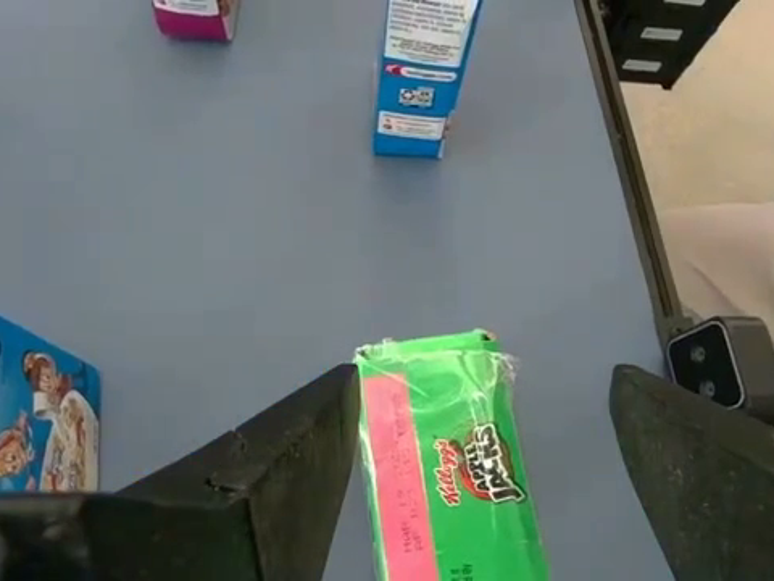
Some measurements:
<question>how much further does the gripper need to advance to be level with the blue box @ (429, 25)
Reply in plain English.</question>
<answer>The forward offset of the blue box @ (429, 25) from the gripper's fingertips along the gripper's pointing direction is 0.157 metres.</answer>
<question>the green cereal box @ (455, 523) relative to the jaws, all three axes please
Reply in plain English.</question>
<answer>For the jaws to reach the green cereal box @ (455, 523), they need to travel 0.006 metres to the left, 0.039 metres down and 0.003 metres forward.</answer>
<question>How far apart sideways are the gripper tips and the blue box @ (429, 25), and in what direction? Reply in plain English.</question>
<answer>With respect to the gripper tips, the lateral displacement of the blue box @ (429, 25) is 0.015 metres to the left.</answer>
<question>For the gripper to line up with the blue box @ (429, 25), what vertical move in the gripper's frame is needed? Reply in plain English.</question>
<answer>On the wrist cam picture, the blue box @ (429, 25) is away from where the fingers aim, vertically, by 0.089 metres up.</answer>
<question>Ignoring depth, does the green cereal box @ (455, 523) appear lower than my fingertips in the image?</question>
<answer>Yes.</answer>
